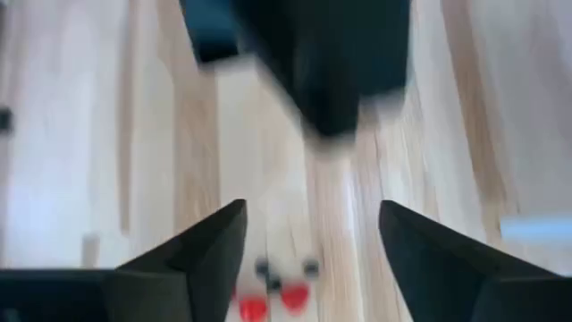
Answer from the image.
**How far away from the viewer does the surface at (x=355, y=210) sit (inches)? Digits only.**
11.4

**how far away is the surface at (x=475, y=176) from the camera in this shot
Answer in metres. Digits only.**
0.297

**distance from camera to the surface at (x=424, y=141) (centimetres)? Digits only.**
30.3

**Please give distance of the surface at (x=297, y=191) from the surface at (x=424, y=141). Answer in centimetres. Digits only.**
14.4

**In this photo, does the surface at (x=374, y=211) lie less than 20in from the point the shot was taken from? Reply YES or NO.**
YES

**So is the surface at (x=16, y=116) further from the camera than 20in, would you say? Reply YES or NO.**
NO

